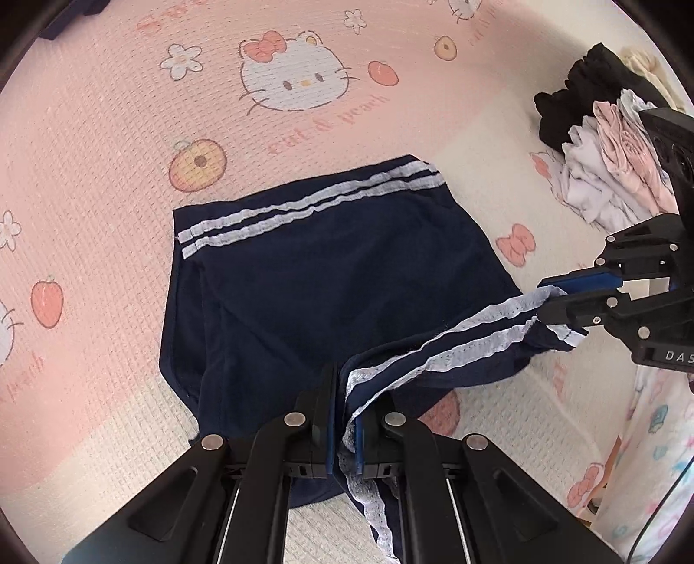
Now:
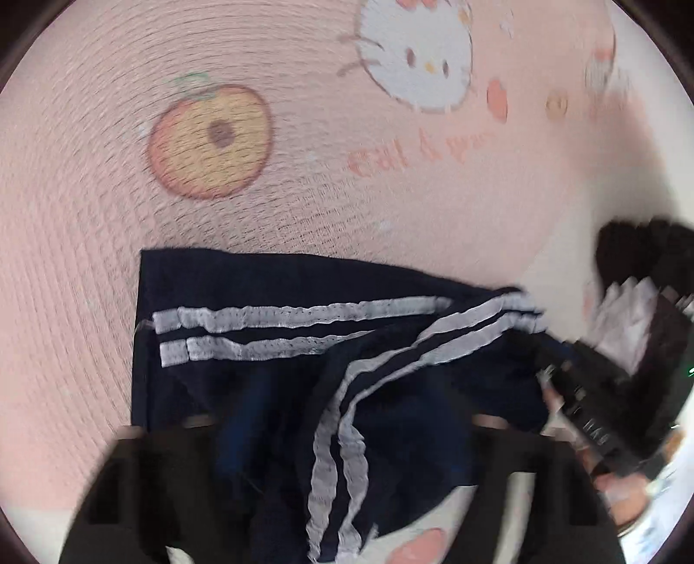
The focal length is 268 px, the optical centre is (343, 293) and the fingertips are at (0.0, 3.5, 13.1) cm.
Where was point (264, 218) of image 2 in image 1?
[231, 188]
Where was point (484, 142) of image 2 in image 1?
[374, 105]
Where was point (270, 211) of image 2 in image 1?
[233, 185]
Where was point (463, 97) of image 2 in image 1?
[346, 86]
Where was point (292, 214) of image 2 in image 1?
[245, 182]
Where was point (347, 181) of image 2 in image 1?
[270, 159]
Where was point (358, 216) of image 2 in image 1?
[280, 170]
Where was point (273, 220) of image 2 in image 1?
[236, 188]
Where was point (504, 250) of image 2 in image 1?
[402, 151]
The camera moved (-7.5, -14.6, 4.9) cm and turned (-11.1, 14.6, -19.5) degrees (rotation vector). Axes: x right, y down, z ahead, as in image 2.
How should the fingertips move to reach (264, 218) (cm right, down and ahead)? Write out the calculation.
Same point in image 1: (231, 188)
Lens distortion: too large to triangulate
Estimated depth ≈ 12.6 cm
Right of the camera ≈ -4.0 cm
Down from the camera ≈ -3.8 cm
Offset = (right, down, depth) - fingertips = (-4.0, -3.8, 12.6) - (0.0, 3.5, 13.1) = (-4.0, -7.3, -0.5) cm
Between the fingers? no
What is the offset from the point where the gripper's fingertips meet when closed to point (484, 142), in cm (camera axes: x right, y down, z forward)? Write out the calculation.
Same point in image 1: (374, 105)
Lens distortion: too large to triangulate
Estimated depth ≈ 20.5 cm
Right of the camera ≈ 13.7 cm
Down from the camera ≈ -14.7 cm
Offset = (right, down, depth) - fingertips = (13.7, -14.7, 20.5) - (0.0, 3.5, 13.1) = (13.7, -18.2, 7.4) cm
Between the fingers? no
